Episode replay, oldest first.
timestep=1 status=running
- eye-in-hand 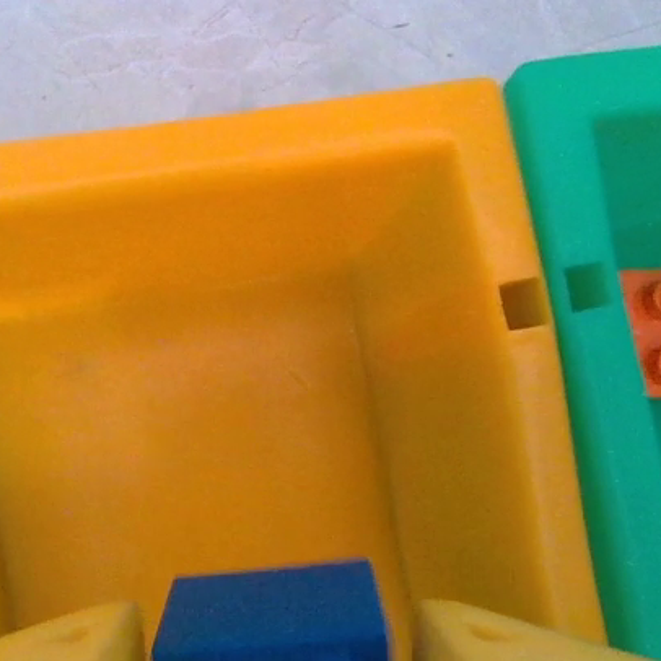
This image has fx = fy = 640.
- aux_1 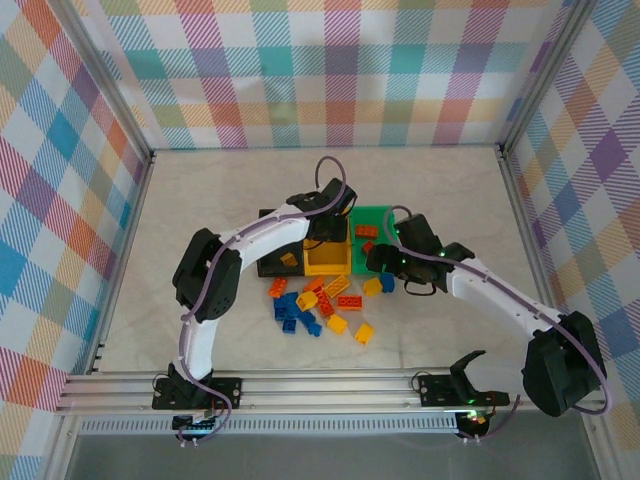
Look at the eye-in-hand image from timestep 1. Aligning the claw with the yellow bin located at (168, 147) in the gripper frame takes 1.5 cm to the left and 6.4 cm up.
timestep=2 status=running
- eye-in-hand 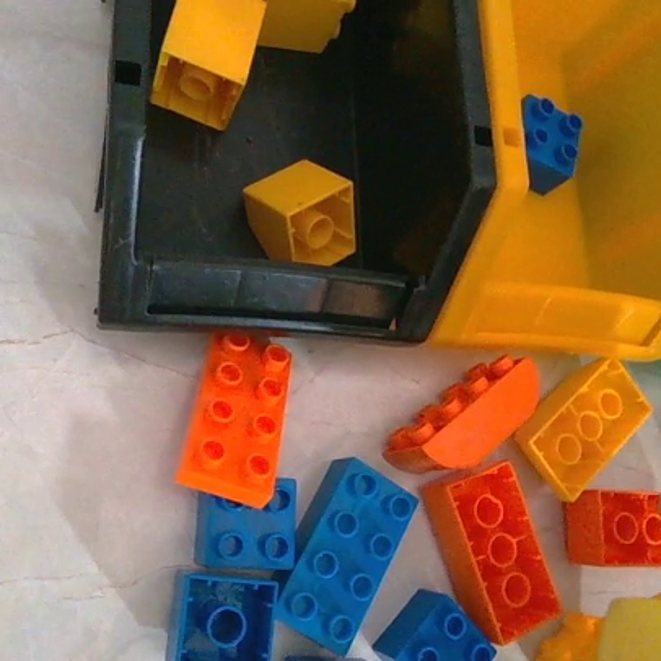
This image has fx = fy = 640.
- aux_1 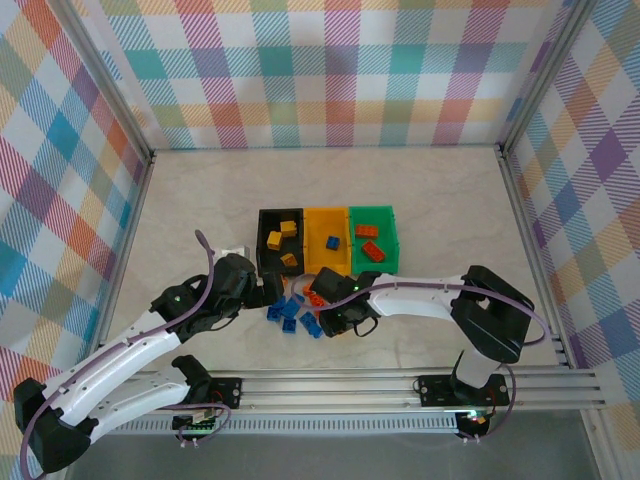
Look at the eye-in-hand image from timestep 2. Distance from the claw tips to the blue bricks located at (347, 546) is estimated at 14.1 cm.
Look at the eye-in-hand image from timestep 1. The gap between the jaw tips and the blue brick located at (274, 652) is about 0.8 cm.
